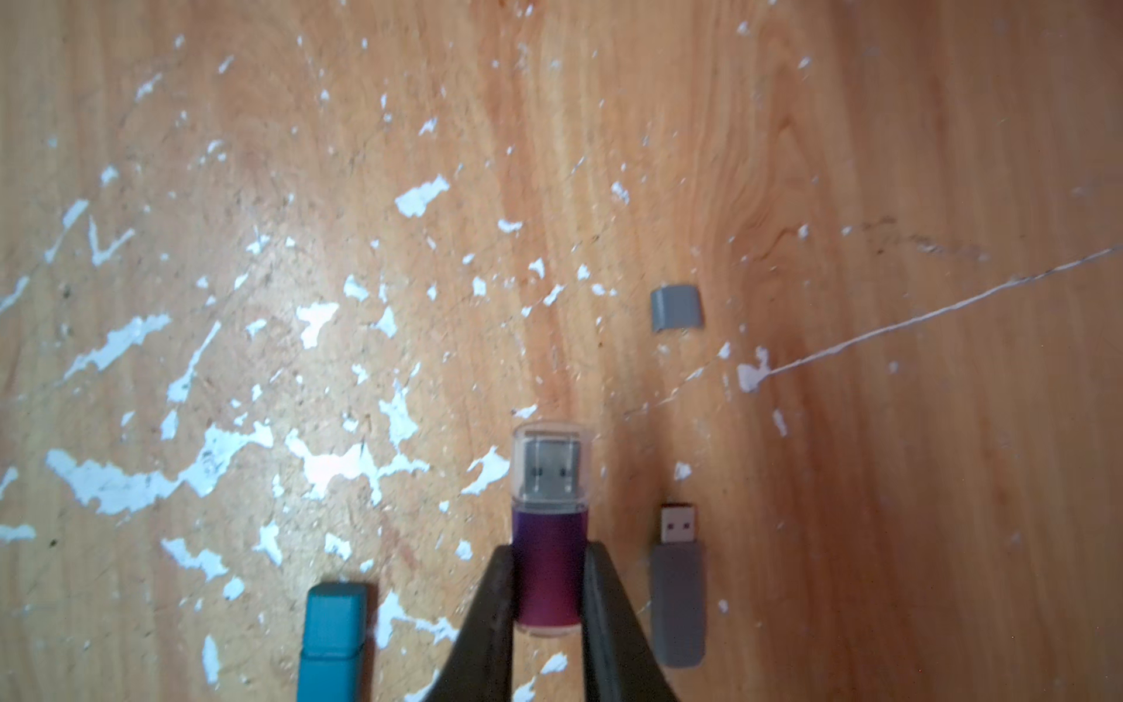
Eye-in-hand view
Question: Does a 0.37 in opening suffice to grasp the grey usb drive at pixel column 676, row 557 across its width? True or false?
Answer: False

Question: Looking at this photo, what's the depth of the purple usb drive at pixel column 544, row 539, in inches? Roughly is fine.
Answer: By my estimate, the purple usb drive at pixel column 544, row 539 is 4 in from the camera.

